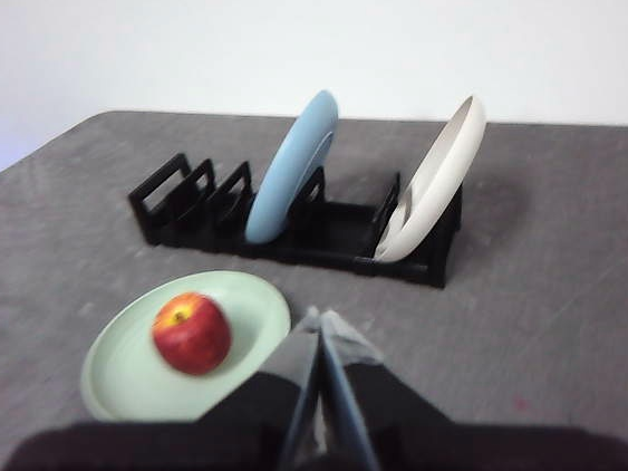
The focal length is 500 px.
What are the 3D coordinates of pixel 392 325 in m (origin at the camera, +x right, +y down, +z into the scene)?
(0.079, 0.091, 0.511)

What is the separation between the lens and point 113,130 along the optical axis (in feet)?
3.42

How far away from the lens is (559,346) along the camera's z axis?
1.509ft

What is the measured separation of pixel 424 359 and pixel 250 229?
8.86 inches

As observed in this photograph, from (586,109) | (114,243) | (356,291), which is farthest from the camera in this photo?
(586,109)

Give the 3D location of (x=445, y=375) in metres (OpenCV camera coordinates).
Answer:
(0.119, 0.126, 0.455)

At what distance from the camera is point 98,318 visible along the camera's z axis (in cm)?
58.4

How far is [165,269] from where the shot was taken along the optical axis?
639 millimetres

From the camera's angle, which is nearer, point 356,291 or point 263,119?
point 356,291

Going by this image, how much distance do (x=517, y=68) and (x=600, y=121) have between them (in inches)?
5.96

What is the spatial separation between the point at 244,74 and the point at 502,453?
96.8cm

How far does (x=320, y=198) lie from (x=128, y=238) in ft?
0.91

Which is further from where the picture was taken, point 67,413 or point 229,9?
point 229,9

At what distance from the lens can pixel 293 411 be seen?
84 mm

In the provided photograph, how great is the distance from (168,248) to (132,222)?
10.4 centimetres

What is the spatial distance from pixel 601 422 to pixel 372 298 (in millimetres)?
234

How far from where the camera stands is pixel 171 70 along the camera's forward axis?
100.8 centimetres

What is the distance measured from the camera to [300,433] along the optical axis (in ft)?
0.32

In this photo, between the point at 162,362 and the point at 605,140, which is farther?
the point at 605,140

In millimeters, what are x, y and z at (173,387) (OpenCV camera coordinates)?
(-134, 146, 487)

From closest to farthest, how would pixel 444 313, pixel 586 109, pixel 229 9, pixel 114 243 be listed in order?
pixel 444 313 → pixel 114 243 → pixel 586 109 → pixel 229 9

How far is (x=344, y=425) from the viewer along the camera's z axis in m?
0.09

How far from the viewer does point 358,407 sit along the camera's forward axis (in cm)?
8.5
